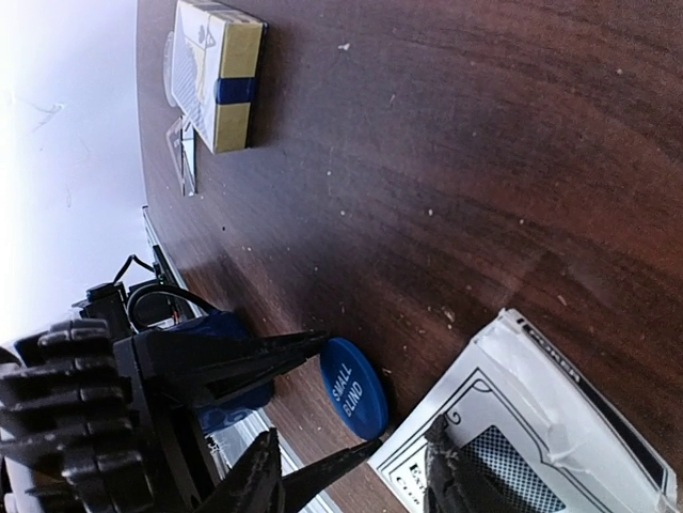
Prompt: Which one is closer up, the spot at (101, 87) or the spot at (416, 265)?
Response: the spot at (416, 265)

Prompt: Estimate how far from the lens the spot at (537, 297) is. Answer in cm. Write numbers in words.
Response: eight centimetres

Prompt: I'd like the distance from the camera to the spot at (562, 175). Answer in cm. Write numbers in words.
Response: seven centimetres

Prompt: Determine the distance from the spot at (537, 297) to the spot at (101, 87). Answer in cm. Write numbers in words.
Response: sixty-two centimetres

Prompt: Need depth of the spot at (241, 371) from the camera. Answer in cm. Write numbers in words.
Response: thirteen centimetres

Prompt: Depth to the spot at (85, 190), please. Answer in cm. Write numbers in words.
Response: fifty-one centimetres

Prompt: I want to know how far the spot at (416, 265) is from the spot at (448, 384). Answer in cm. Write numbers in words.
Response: four centimetres

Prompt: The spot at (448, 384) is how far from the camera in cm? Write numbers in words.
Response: nine centimetres

